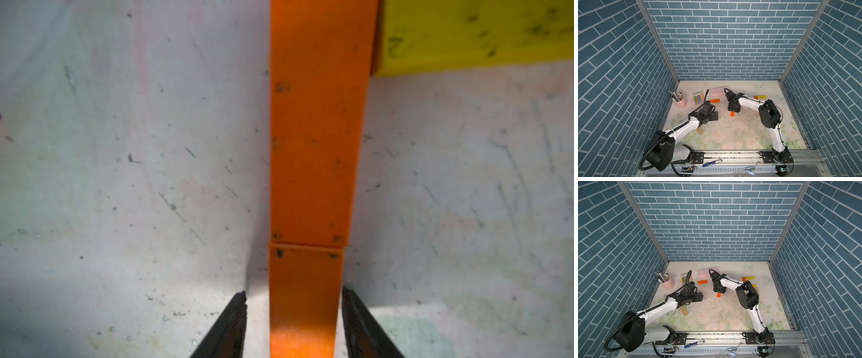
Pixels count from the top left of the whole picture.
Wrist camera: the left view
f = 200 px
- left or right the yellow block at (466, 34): right
